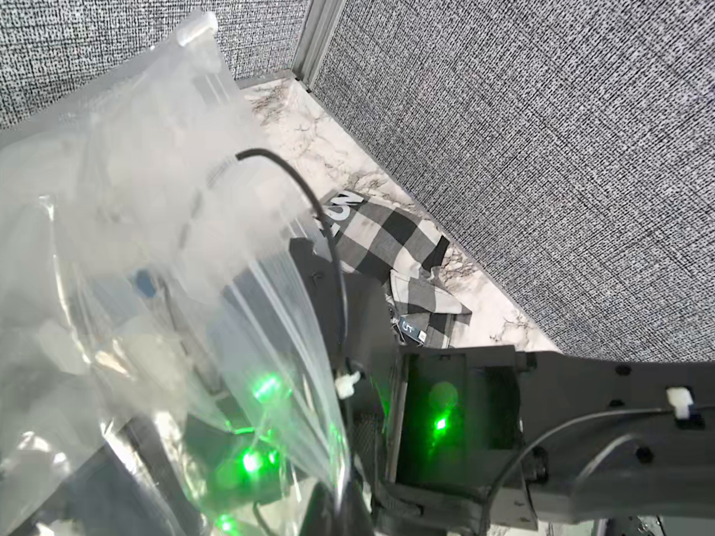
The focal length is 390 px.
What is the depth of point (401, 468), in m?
0.165
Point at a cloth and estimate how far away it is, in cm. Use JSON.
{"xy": [391, 246], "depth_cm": 49.1}
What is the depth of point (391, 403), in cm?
17.6
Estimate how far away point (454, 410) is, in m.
0.168
